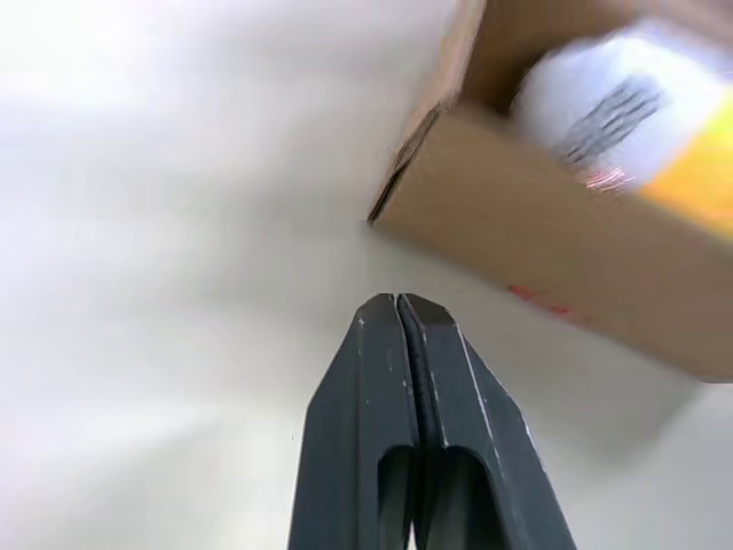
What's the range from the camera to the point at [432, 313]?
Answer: Approximately 77 mm.
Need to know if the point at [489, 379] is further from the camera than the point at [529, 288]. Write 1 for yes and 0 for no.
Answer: 0
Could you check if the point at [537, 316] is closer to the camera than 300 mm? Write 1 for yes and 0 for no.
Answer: 1
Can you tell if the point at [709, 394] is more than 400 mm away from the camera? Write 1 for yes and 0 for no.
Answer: 0
